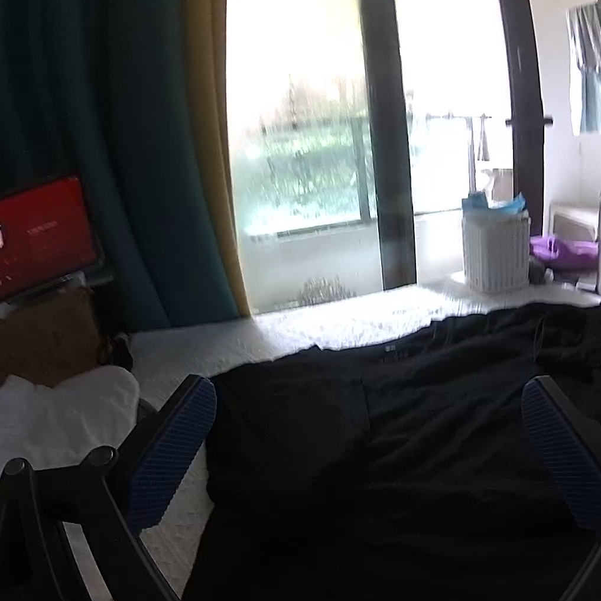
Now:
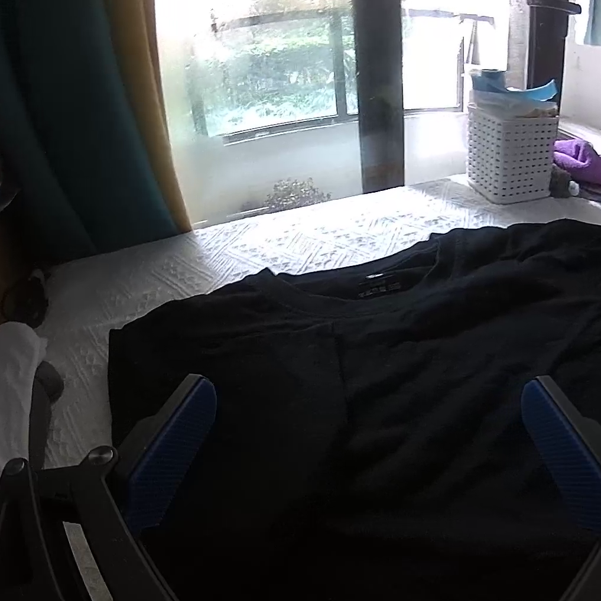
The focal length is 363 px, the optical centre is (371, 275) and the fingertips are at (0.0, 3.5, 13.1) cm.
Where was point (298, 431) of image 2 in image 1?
[338, 435]
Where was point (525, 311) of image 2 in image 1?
[493, 367]
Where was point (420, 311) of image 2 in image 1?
[419, 368]
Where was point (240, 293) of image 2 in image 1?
[296, 360]
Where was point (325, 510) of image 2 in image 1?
[353, 476]
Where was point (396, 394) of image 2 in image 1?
[402, 417]
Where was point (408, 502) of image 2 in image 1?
[406, 474]
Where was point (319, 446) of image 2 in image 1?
[351, 441]
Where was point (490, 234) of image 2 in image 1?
[474, 318]
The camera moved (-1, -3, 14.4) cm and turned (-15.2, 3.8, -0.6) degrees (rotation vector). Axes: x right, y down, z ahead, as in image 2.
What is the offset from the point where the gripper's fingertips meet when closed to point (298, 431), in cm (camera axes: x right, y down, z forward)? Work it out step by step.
Same point in image 1: (338, 435)
Lens distortion: significant, but it mostly cancels in the depth
With the camera's turn undone = (338, 435) rotated by (15.2, -3.8, 0.6) degrees = (316, 330)
Shift in y = 330 - 431 = -101 px
Pixels from centre = 330 - 275 = 55 px
Depth = (focal length · move down - pixels from centre · move ahead) / shift = (363 · (-3) - 55 · 14.4) / (-101) = (-1089 - 792) / (-101) = -1881 / (-101) = 18.6 cm
Right of the camera ≈ -4.1 cm
Down from the camera ≈ 8.7 cm
From the fingertips = (right, down, depth) - fingertips = (-4.1, 8.7, 18.6) - (0.0, 3.5, 13.1) = (-4.1, 5.2, 5.5) cm
Would the fingertips close on that exact spot? no
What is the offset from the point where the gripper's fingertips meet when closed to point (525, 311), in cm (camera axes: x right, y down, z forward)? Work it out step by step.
Same point in image 1: (493, 367)
Lens distortion: small
With the camera's turn undone = (493, 367) rotated by (15.2, -3.8, 0.6) degrees = (463, 269)
Shift in x = 463 - 525 = -62 px
Pixels from centre = 463 - 371 = 92 px
Depth = (focal length · move right - pixels from centre · move ahead) / shift = (363 · (-1) - 92 · 14.4) / (-62) = (-363 - 1324.8) / (-62) = -1687.8 / (-62) = 27.2 cm
Right of the camera ≈ 12.4 cm
Down from the camera ≈ 2.9 cm
From the fingertips = (right, down, depth) - fingertips = (12.4, 2.9, 27.2) - (0.0, 3.5, 13.1) = (12.4, -0.6, 14.1) cm
Would the fingertips close on that exact spot? no
